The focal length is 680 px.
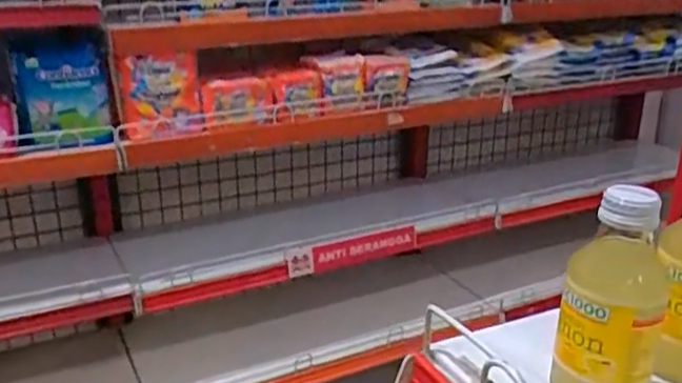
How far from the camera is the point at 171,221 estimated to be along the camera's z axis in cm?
160.3

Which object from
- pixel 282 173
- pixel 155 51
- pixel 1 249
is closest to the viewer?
pixel 155 51

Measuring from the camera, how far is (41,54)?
1101 millimetres

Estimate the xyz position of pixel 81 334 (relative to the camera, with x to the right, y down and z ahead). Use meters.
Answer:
(-0.611, 0.336, 1.610)

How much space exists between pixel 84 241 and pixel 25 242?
0.392 feet

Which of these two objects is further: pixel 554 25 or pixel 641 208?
pixel 554 25

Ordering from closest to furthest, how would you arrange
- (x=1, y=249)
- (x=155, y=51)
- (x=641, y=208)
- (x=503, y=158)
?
(x=641, y=208)
(x=155, y=51)
(x=1, y=249)
(x=503, y=158)

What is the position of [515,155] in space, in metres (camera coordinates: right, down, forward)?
(0.561, -0.117, 2.203)

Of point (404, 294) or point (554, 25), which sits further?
point (404, 294)

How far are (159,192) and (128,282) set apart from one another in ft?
1.097

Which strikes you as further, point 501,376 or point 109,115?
point 109,115

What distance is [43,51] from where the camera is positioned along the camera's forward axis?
1.101 meters

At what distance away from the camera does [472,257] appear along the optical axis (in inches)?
81.68

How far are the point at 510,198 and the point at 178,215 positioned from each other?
812 millimetres

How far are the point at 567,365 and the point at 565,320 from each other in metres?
0.027

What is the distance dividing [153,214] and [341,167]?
0.522 meters

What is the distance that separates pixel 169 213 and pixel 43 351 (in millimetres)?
438

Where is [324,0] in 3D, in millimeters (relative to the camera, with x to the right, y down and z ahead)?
(-30, -351, 1256)

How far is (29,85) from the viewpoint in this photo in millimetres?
1120

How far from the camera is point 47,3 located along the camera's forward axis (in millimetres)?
1047

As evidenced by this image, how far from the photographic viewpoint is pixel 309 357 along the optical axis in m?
1.475

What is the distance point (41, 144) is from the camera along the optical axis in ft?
3.705

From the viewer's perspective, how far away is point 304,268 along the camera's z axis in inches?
56.63
